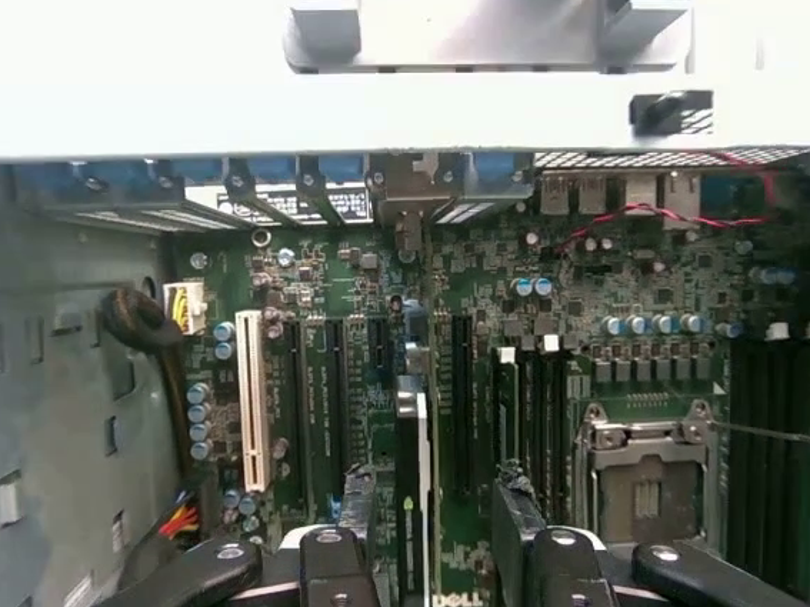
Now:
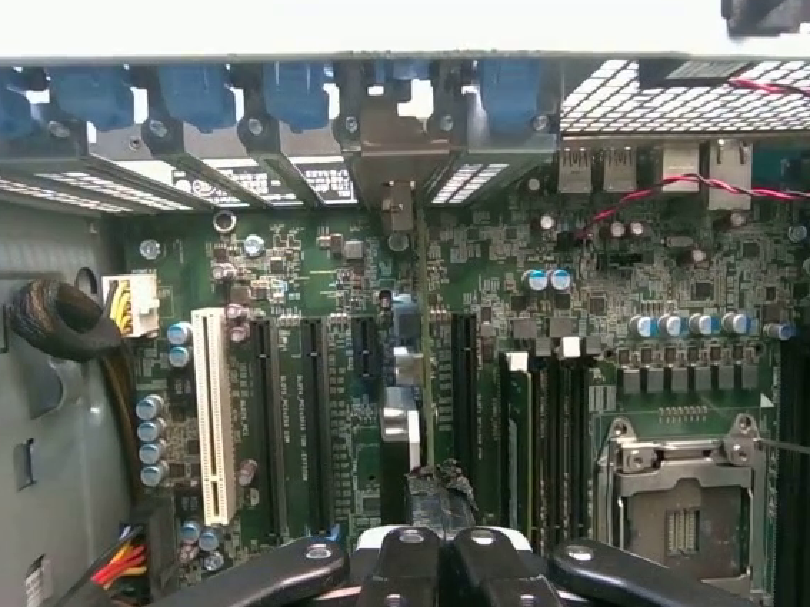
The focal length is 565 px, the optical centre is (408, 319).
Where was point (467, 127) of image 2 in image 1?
[464, 179]
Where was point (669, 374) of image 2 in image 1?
[635, 366]
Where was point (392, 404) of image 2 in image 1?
[404, 389]
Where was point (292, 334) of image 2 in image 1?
[317, 332]
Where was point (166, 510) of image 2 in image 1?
[211, 480]
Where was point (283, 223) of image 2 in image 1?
[310, 239]
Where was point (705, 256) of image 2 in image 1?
[664, 267]
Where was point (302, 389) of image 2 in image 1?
[325, 378]
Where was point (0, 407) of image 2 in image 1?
[95, 390]
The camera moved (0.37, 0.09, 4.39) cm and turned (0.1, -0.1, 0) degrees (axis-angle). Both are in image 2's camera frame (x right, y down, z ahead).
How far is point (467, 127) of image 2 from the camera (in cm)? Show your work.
Same point in image 1: (464, 179)
Lens distortion: small
Without the rotation = (464, 179) rotated by (-0.1, 0.1, 0) degrees = (465, 180)
Parallax in y = 180 - 127 = 53 px
Pixels from centre = 180 - 319 = -139 px
Depth = (focal length · move down - pixels from centre · move ahead) / parallax = (565 · 0.09 - (-139) · 4.39) / 53 = (50.85 - (-610.21)) / 53 = 661.06 / 53 = 12.5 cm
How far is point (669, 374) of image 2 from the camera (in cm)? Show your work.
Same point in image 1: (635, 366)
Lens distortion: small
Without the rotation = (635, 366) rotated by (-0.1, 0.1, 0) degrees = (636, 367)
Parallax in x = 636 - 669 = -33 px
Pixels from centre = 636 - 408 = 228 px
Depth = (focal length · move right - pixels from centre · move ahead) / parallax = (565 · 0.37 - 228 · 4.39) / (-33) = (209.05 - 1000.92) / (-33) = -791.87 / (-33) = 24.0 cm
